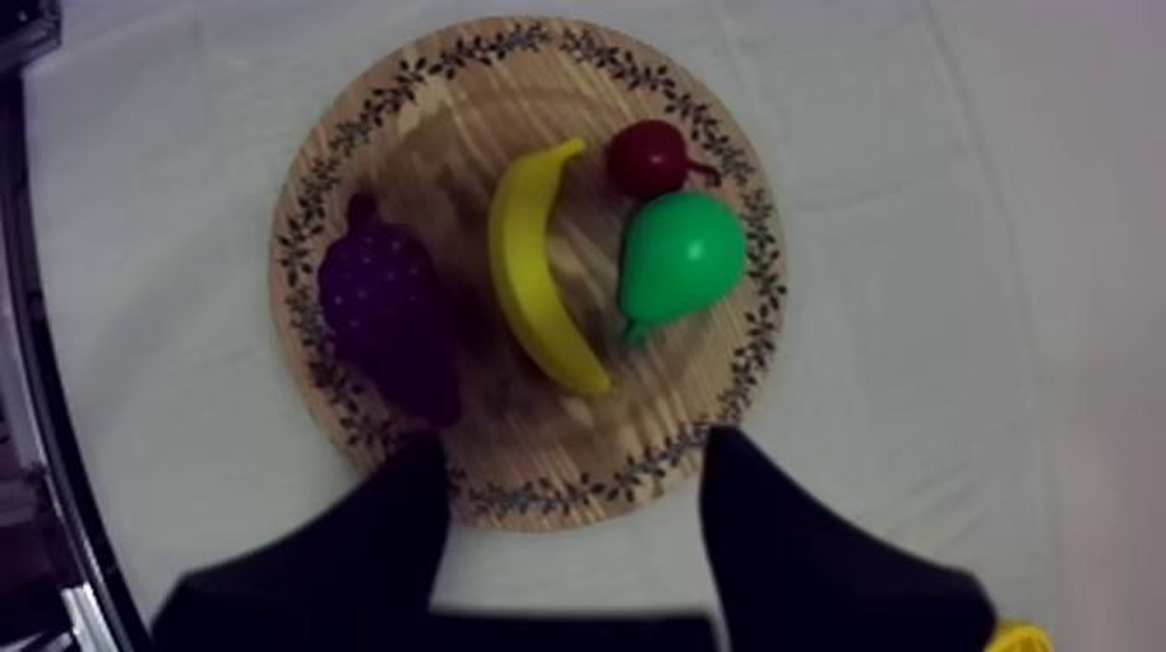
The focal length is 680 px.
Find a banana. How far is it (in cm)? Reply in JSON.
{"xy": [543, 269], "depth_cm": 35.3}
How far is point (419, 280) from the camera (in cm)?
33.1
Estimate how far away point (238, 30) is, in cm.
34.1
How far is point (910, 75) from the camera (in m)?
0.45
